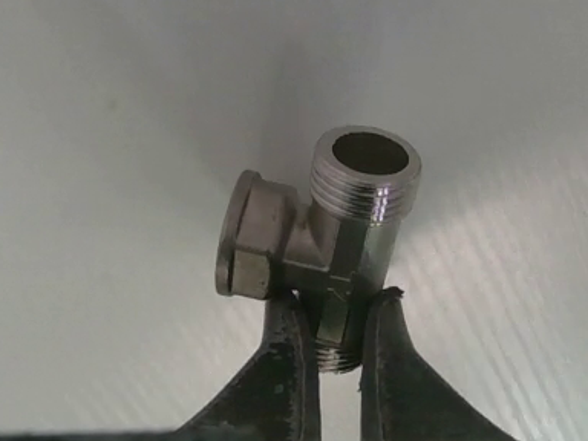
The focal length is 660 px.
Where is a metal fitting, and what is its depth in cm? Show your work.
Location: (311, 250)
Opposite edges: (228, 209), (388, 263)
Apparent span = sqrt((388 - 228)^2 + (263 - 209)^2) = 169 px
Physical span ≈ 3.4 cm
Distance from the camera = focal length * physical span / apparent span = 660 * 3.4 / 169 = 13.3 cm
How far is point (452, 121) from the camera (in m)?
0.144
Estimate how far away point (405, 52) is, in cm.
13.7
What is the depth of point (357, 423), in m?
0.079
